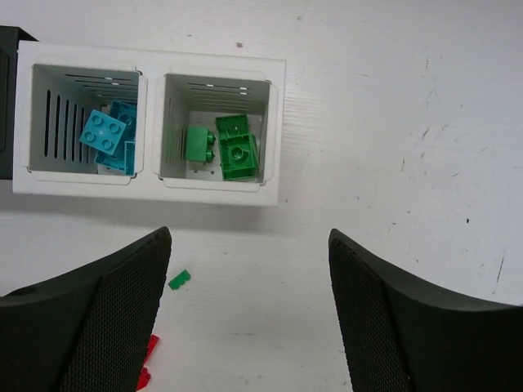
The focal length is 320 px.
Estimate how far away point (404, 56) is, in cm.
36.4
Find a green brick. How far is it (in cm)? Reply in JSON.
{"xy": [200, 138], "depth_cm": 30.0}
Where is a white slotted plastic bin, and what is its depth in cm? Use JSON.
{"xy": [181, 90], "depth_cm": 26.0}
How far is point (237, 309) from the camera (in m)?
0.36
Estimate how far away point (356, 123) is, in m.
0.36
